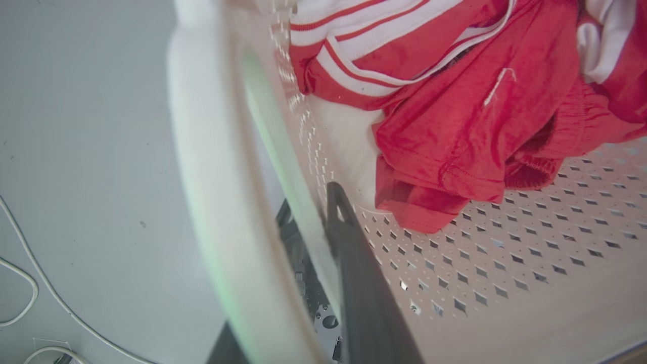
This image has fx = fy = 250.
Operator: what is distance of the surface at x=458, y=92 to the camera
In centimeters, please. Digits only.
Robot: 19.3
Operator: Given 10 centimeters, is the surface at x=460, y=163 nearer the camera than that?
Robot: no
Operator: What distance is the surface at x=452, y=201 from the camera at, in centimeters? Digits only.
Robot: 21.6
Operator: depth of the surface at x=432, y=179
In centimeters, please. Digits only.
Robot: 20.7
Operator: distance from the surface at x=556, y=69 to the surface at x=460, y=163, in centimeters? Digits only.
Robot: 9.2
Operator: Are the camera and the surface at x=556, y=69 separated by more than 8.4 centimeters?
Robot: yes
